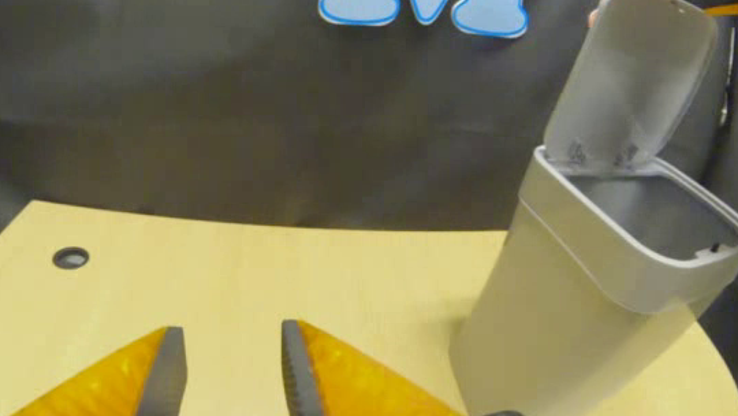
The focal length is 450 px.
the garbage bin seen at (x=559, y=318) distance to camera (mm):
353
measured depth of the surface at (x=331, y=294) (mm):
625
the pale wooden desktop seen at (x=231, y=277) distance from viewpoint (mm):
612
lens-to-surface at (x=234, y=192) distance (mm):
679
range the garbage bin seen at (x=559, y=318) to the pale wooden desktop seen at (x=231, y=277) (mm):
449
